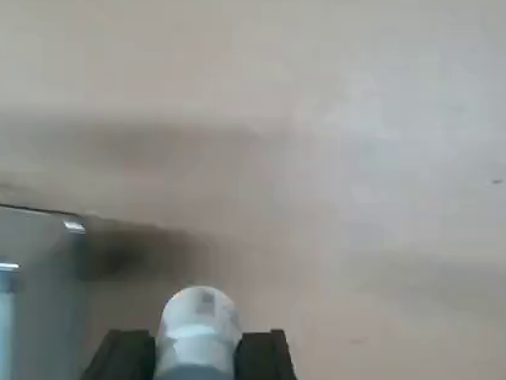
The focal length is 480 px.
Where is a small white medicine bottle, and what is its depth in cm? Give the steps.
Position in the image: (200, 321)
Edge pixels: (156, 360), (233, 366)
Apparent size = sqrt((233 - 156)^2 + (366 - 360)^2) = 77 px
Real size ≈ 2.1 cm
Distance from the camera = focal length * real size / apparent size = 480 * 2.1 / 77 = 13.1 cm
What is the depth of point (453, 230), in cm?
31.7
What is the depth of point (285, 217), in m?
0.319
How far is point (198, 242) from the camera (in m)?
0.324
